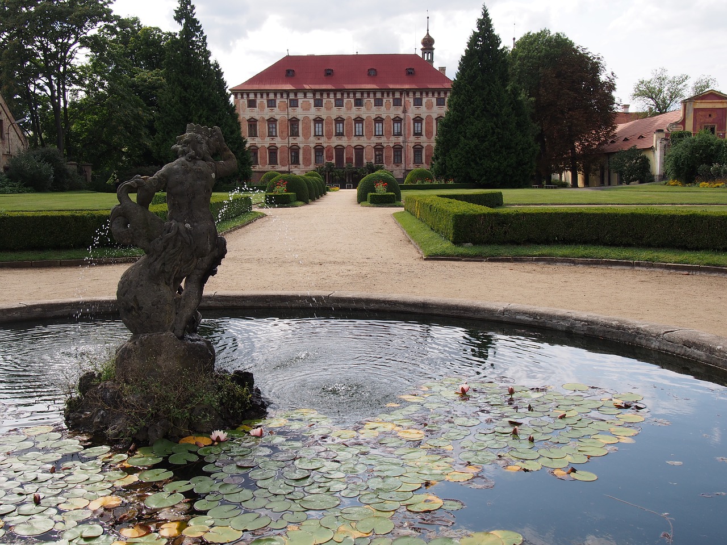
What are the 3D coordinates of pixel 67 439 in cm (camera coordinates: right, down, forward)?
(-186, 104, 386)

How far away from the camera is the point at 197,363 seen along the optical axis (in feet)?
14.2

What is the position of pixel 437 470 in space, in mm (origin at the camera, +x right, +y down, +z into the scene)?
(410, 1097, 3404)

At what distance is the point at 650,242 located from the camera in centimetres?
1192

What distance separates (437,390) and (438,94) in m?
59.7

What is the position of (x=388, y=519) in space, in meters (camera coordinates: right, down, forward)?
(0.12, 1.16, 2.90)

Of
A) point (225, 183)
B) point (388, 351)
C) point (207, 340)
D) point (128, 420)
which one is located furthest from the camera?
point (225, 183)

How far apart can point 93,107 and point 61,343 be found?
3935cm

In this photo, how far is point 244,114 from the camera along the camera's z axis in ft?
201

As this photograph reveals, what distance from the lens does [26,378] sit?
496cm

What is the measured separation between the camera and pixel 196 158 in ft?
15.1

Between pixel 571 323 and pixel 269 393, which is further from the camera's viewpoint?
pixel 571 323

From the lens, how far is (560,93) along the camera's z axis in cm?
4300

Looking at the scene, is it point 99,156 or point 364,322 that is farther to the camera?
point 99,156

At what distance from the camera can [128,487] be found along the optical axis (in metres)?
3.24

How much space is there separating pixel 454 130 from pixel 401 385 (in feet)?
126

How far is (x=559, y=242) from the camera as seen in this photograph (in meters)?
12.7

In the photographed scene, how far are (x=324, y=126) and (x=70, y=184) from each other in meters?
31.8

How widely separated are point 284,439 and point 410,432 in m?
0.80

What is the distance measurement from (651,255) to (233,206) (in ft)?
42.9

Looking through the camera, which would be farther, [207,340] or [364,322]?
[364,322]

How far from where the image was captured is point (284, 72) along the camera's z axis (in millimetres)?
61625

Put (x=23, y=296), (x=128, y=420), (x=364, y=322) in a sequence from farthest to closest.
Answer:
(x=23, y=296) → (x=364, y=322) → (x=128, y=420)
